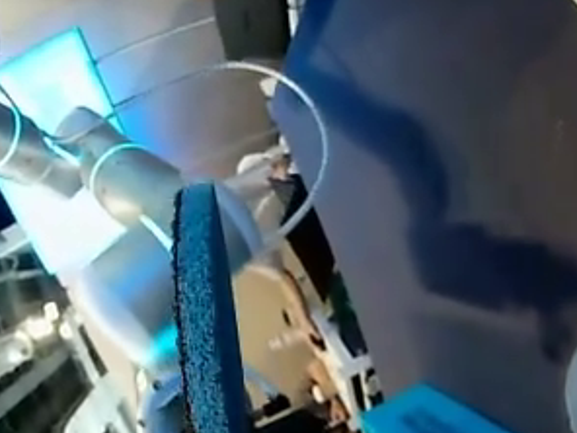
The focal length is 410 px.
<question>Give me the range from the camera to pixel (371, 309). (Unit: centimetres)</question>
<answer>~85.3 cm</answer>
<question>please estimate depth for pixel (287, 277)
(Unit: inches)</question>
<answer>~79.1 in</answer>
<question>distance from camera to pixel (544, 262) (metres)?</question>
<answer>~0.317 m</answer>
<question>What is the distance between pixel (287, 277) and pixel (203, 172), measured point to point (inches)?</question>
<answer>~27.2 in</answer>
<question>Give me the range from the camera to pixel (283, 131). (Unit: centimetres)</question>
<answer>~98.6 cm</answer>
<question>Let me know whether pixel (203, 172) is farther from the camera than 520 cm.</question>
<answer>no</answer>
